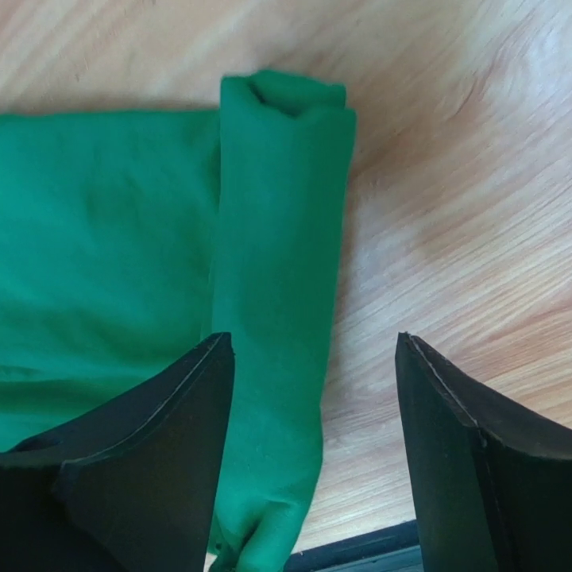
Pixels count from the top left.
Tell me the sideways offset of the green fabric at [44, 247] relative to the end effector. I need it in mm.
Left: 106 millimeters.
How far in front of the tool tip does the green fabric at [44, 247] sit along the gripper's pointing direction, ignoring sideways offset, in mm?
57 millimeters.
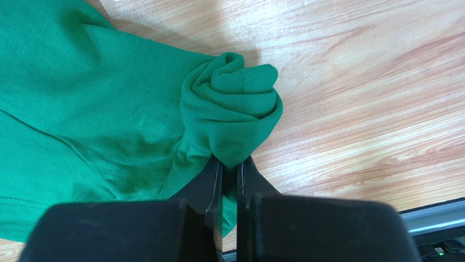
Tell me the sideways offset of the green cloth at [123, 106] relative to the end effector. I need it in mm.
Left: 64 millimeters.
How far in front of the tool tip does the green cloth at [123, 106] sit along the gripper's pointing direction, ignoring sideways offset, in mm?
20 millimeters.
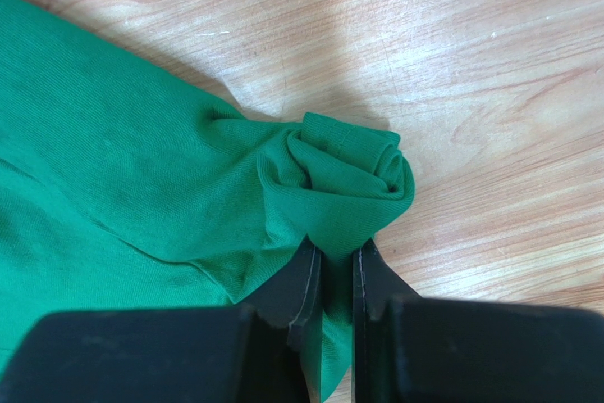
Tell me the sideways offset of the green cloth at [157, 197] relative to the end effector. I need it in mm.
Left: 71 millimeters.
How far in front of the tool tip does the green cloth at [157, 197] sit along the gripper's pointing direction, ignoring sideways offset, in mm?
10 millimeters.
